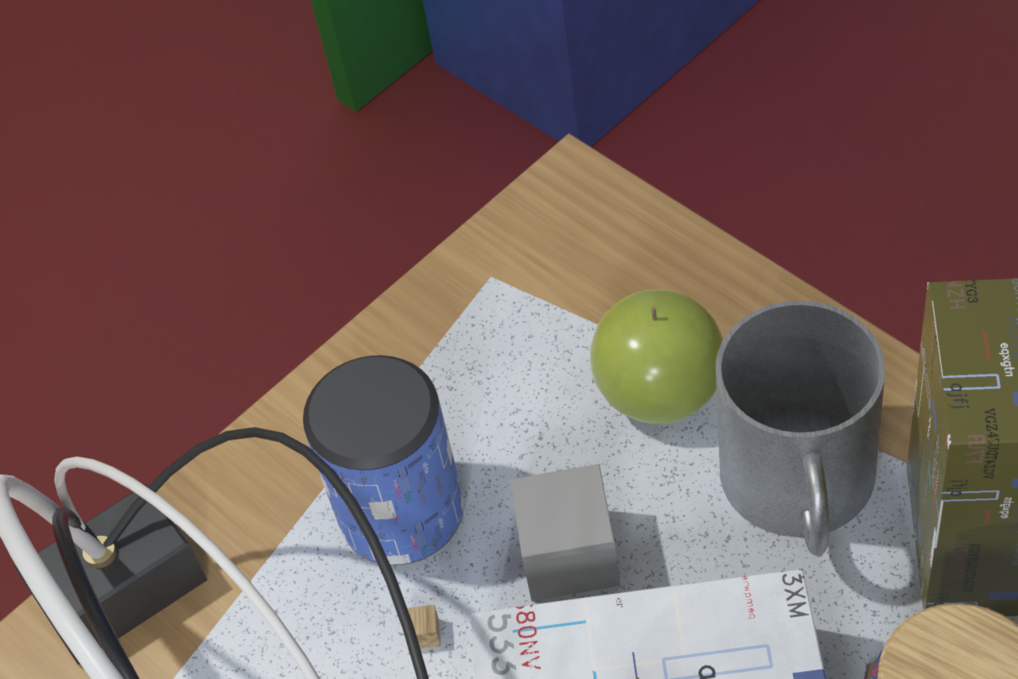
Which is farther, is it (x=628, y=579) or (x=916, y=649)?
(x=628, y=579)

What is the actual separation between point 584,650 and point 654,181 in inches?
49.13

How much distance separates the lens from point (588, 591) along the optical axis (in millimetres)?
1030

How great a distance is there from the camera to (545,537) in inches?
39.21

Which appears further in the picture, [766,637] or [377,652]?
[377,652]

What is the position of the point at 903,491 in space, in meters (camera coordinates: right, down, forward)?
(0.224, 0.086, 1.046)

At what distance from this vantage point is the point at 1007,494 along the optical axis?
0.893 metres

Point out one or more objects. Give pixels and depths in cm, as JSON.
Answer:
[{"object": "can", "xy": [386, 455], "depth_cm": 96.7}, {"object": "cube", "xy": [565, 532], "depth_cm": 99.6}]

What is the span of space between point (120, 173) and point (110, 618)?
1282 millimetres

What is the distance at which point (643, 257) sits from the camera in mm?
1168

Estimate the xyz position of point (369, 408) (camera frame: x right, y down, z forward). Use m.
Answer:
(-0.075, 0.037, 0.986)

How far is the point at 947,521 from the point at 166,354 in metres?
1.296

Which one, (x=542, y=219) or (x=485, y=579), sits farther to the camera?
(x=542, y=219)

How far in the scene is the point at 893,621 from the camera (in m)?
0.999

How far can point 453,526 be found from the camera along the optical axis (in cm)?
105.2

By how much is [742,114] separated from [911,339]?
37.5 cm

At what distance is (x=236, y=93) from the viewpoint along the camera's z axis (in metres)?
2.293

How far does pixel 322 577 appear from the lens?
1.055m
